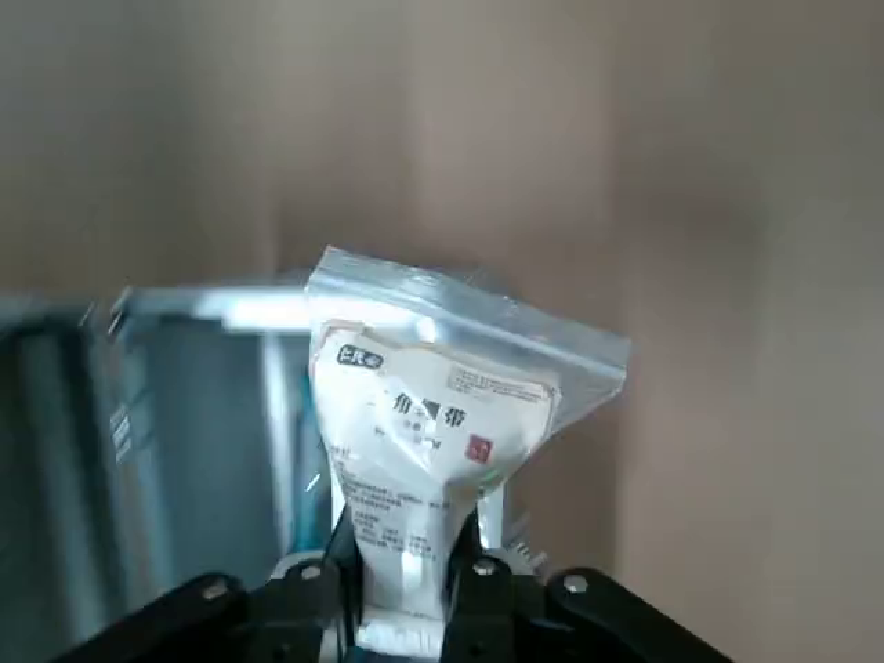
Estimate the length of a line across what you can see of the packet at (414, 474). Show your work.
True size ≈ 8.6 cm
Endpoints: (356, 637), (480, 290)
Size in pixels = sqrt((480 - 356)^2 + (637 - 290)^2) = 368 px
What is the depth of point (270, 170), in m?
0.333
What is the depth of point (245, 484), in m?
0.334
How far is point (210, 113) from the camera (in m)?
0.336
